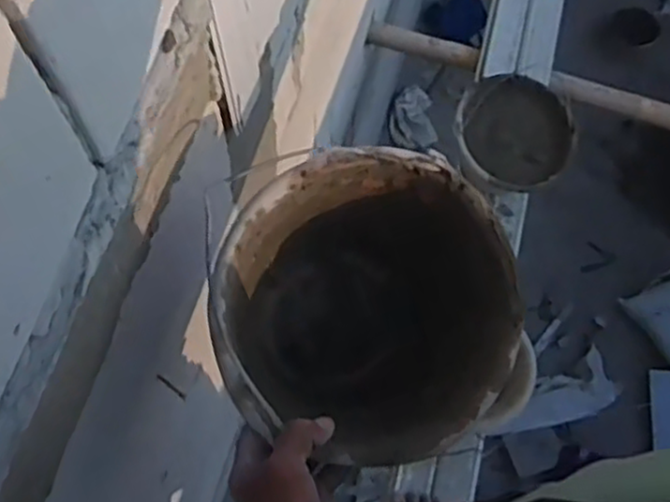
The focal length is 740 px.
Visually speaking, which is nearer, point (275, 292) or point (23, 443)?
point (23, 443)

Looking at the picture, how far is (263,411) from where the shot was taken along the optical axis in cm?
53.9

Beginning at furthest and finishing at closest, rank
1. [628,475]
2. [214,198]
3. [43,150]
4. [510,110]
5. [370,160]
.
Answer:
[510,110] → [214,198] → [370,160] → [43,150] → [628,475]

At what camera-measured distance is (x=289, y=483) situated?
0.509 meters

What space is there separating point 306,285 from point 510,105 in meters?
1.009

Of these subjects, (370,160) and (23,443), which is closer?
(23,443)

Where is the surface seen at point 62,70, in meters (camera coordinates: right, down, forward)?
(-0.148, -0.098, 0.395)

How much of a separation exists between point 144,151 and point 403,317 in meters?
0.358

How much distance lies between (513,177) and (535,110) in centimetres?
16.2

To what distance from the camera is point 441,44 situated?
1885mm

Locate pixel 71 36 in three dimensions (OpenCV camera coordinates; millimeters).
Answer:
(-143, -117, 395)

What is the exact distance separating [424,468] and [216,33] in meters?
1.118

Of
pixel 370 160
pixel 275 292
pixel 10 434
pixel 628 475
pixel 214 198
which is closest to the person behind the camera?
pixel 628 475

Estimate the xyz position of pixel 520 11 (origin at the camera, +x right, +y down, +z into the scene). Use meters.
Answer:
(0.473, -0.612, 1.909)

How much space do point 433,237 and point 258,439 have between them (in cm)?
31.1

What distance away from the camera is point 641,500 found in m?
0.346

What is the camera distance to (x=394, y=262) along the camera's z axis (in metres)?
0.775

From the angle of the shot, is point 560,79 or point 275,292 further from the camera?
point 560,79

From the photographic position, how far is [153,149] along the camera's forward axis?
0.532 metres

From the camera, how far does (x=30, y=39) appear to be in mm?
357

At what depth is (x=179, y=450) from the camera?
104.1cm

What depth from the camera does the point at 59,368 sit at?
0.477 meters

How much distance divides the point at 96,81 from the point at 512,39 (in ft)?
5.321
